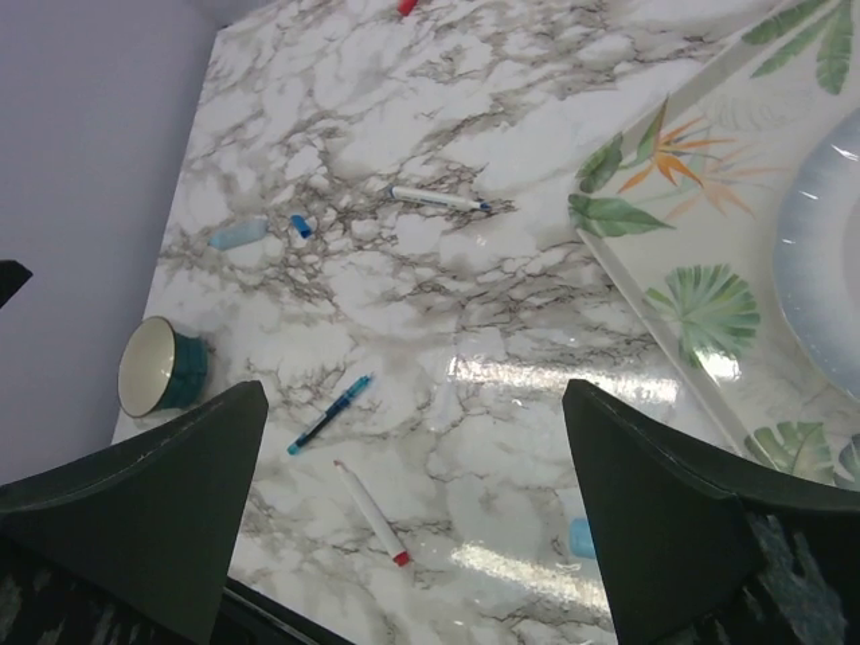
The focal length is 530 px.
Operator: By how much, and which way, is the floral tray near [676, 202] off to the side of the gripper (cm)?
Robot: right by 17.7 centimeters
Operator: Which way should the end effector shift to line up with the blue-barrelled pen, left or right?
Robot: left
Operator: After a 27 centimeters push forward along its pointing axis, is the end effector still shy of the blue-barrelled pen? Write 1 for yes and 0 for no.
Robot: 0
Operator: The floral tray: how far in front of the fingers, along the direction the hand points (cm)?
Robot: 21.9 centimeters
